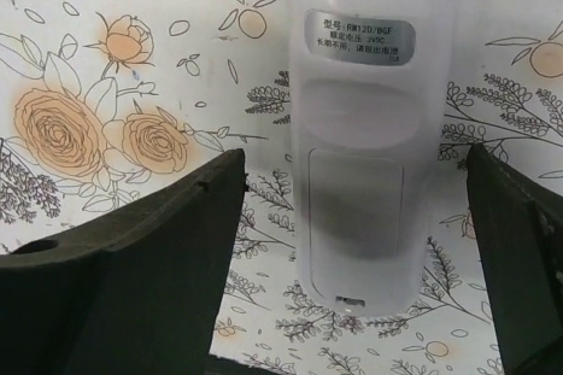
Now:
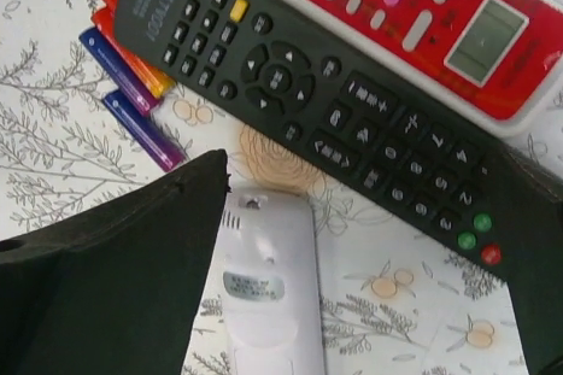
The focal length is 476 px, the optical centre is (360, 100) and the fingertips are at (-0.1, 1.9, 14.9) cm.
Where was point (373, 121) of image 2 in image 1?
out of view
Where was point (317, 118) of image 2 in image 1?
out of view
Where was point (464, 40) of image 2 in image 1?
out of view
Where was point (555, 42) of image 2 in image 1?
out of view
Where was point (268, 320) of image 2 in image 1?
[378, 100]
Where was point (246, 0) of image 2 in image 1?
out of view
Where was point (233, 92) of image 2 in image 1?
out of view
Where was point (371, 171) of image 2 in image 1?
out of view
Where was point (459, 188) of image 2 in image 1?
out of view
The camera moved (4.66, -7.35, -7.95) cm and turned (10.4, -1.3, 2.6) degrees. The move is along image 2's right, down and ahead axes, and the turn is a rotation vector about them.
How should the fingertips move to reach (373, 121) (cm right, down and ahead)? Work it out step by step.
Match in image 1: out of view, so can't triangulate
Estimated depth: about 17.0 cm
Right of the camera = (x - centre x) * depth / focal length = (373 - 360) * 17.0 / 476 = 0.5 cm
Down from the camera = (y - centre y) * depth / focal length = (121 - 100) * 17.0 / 476 = 0.8 cm
From the fingertips = (right, down, depth) - fingertips = (0.5, 0.8, 17.0) - (-0.1, 1.9, 14.9) = (0.6, -1.1, 2.1) cm
Between the fingers? no
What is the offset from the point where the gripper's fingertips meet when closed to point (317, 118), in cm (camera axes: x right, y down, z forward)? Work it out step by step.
Match in image 1: out of view, so can't triangulate
Estimated depth: about 17.3 cm
Right of the camera = (x - centre x) * depth / focal length = (317 - 360) * 17.3 / 476 = -1.6 cm
Down from the camera = (y - centre y) * depth / focal length = (118 - 100) * 17.3 / 476 = 0.7 cm
From the fingertips = (right, down, depth) - fingertips = (-1.6, 0.7, 17.3) - (-0.1, 1.9, 14.9) = (-1.5, -1.2, 2.4) cm
Between the fingers? no
